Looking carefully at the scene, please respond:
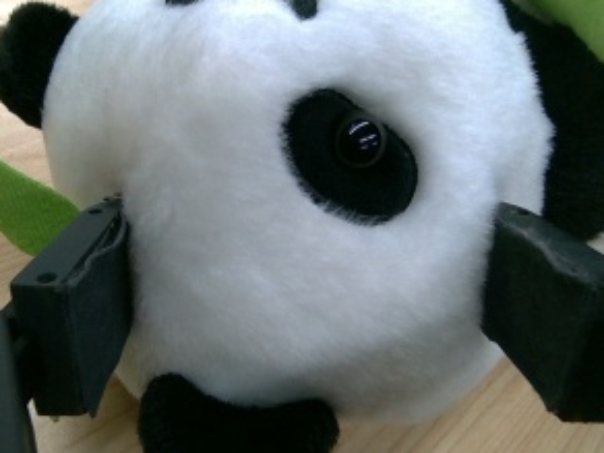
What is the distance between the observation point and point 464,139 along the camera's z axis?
3.29 inches

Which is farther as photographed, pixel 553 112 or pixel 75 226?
pixel 553 112

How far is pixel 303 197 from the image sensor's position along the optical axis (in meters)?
0.085

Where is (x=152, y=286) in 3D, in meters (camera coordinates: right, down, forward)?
(-0.028, 0.011, 0.081)

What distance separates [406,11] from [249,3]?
3.0 cm

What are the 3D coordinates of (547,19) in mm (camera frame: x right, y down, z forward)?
(53, -45, 102)

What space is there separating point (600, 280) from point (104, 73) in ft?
0.328

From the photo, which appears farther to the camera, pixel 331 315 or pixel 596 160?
pixel 596 160

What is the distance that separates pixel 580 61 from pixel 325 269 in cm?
7.0

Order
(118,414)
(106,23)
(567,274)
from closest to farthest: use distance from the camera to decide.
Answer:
(567,274) < (106,23) < (118,414)

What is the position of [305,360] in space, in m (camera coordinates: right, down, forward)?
(0.000, 0.023, 0.077)

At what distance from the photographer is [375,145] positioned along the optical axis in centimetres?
7.7

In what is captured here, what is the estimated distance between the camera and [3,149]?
0.537 feet

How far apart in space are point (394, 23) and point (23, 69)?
3.68 inches

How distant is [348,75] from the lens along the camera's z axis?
0.275 ft

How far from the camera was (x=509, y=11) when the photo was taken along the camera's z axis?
100 millimetres

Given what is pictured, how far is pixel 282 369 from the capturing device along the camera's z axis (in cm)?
7.7

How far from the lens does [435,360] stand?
87mm

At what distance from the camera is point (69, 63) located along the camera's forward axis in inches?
4.01

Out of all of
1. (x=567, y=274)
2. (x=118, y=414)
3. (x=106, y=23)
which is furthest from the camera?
(x=118, y=414)

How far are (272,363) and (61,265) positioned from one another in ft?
0.123

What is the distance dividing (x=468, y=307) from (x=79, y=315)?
67 mm
